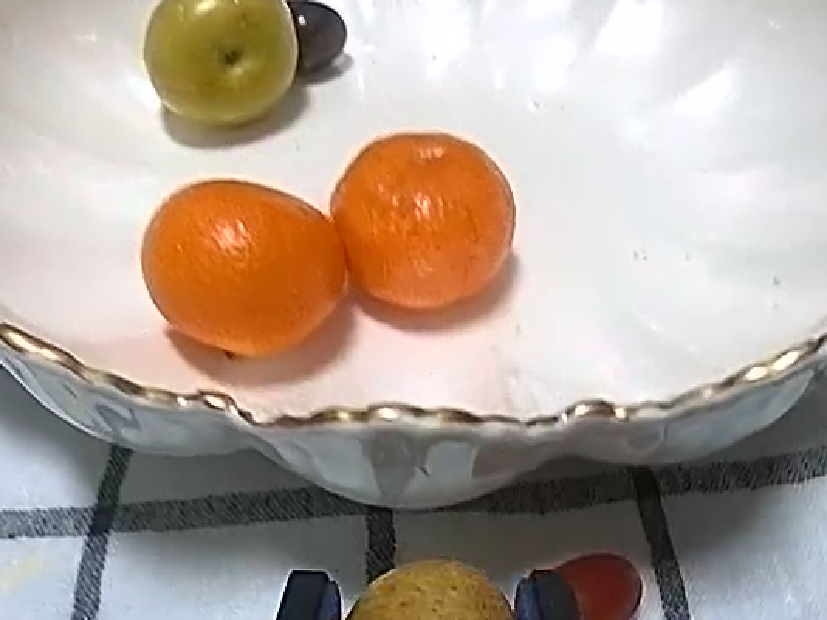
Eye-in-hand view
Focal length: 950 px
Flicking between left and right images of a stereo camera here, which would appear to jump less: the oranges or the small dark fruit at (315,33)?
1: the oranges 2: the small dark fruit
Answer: 2
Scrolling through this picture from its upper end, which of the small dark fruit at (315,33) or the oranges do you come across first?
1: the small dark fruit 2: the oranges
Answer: 1
